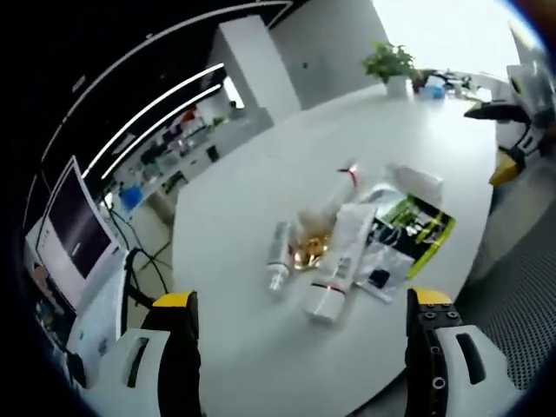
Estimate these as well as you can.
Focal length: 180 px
**Question:** Could you check which is nearer to the camera, the spot at (x=191, y=225) or the spot at (x=250, y=268)?
(1) the spot at (x=250, y=268) (2) the spot at (x=191, y=225)
**Answer:** 1

**Question:** Which of the spot at (x=189, y=162) and the spot at (x=204, y=256) is the camera farther from?
(1) the spot at (x=189, y=162) (2) the spot at (x=204, y=256)
**Answer:** 1

**Question:** Could you tell me how far apart the spot at (x=354, y=265) and the spot at (x=189, y=162) really are?
(1) 45.4 inches (2) 91.0 inches
**Answer:** 2

**Question:** From the camera's point of view, how much farther is the spot at (x=266, y=105) than the spot at (x=354, y=265)?
(1) 86.0 inches (2) 38.2 inches (3) 129.1 inches (4) 57.4 inches
**Answer:** 1

